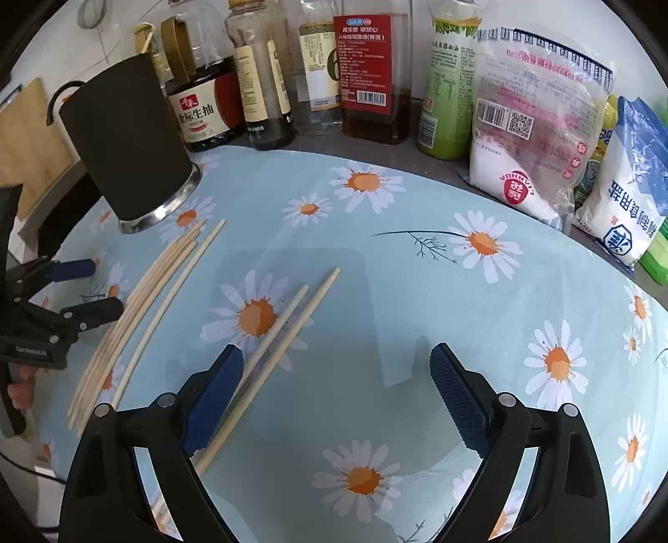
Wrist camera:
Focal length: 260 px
Query: Not the pixel distance, the real one: how far is the daisy-print tablecloth located at <375, 200> from the surface at <206, 118>? A rough figure will do.
Result: 0.24 metres
Query: the depth at the daisy-print tablecloth located at <375, 200>? A rough figure will do.
Result: 0.19 metres
Query: What's the range from the camera to the surface at <311, 274>? A rough figure will do.
Result: 0.16 metres
Query: For this photo, is the surface at <316, 442> or the surface at <203, 158> closer to the camera?
Result: the surface at <316, 442>
Query: What depth would a depth sensor at the camera report for the surface at <416, 465>? A rough figure will do.
Result: 0.09 metres
Query: camera to the surface at <506, 128> longer than camera to the surface at <169, 410>?
Result: yes
Query: From this vantage point, how far off is the surface at <206, 118>? A rough figure will do.
Result: 0.25 metres
